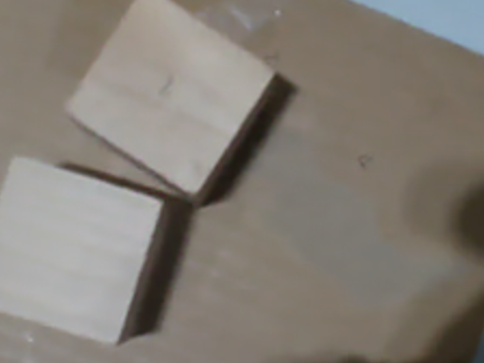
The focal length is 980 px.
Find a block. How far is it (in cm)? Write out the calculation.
Pixel: (171, 87)
Edges: (102, 48), (238, 137)
Size in the image = sqrt((238 - 102)**2 + (137 - 48)**2) = 163 px
Actual size ~ 5.1 cm
Distance = focal length * actual size / size in the image = 980 * 5.1 / 163 = 30.7 cm
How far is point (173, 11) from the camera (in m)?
0.31
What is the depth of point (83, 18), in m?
0.36
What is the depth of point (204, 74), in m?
0.31
